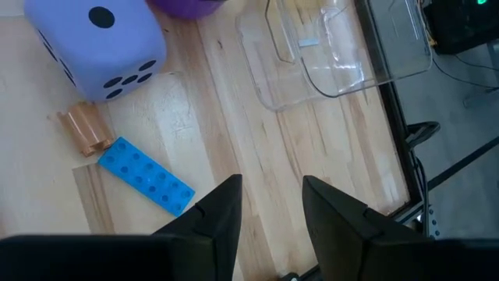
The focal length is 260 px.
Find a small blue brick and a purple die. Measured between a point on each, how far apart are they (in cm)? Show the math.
Small blue brick: at (123, 159), depth ~ 24.7 cm
Purple die: at (101, 35), depth ~ 18.9 cm
Difference across the image ~ 9.8 cm
Depth difference = 24.7 - 18.9 = 5.8 cm
Total distance = sqrt(difference across the image**2 + depth difference**2) = sqrt(9.8**2 + 5.8**2) = 11.4 cm
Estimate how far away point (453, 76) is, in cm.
245.9
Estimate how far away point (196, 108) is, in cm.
30.2
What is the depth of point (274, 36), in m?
0.274
